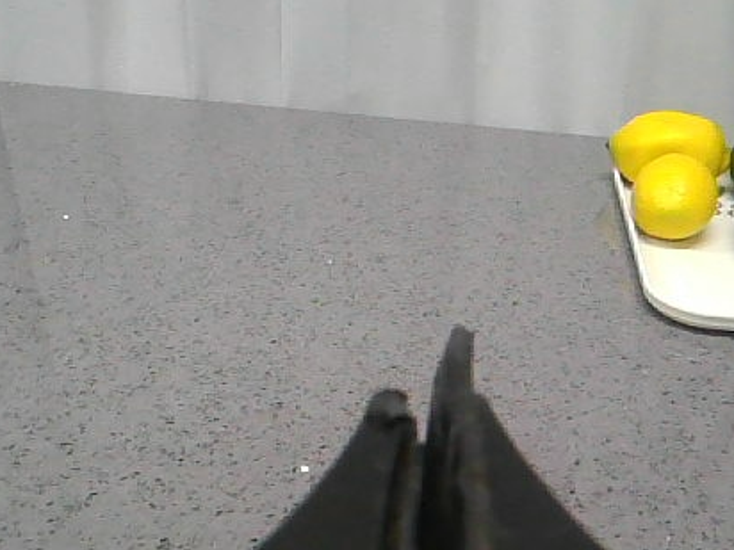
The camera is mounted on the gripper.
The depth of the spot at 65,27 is 86.4 cm.
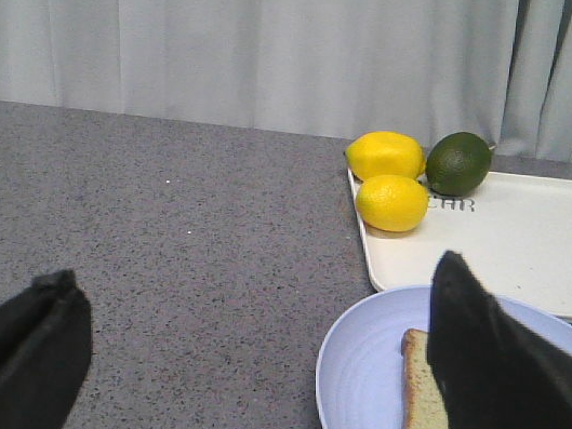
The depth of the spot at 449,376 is 10.2 cm.
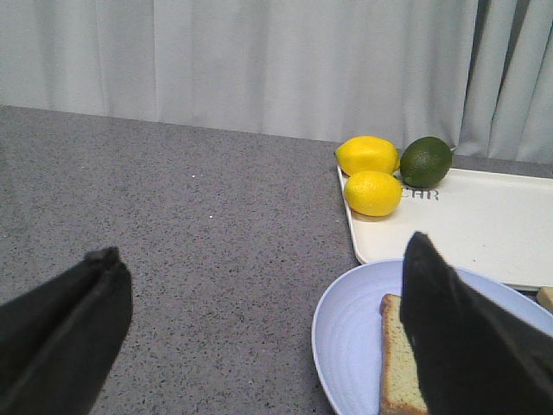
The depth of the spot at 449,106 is 70.8 cm.
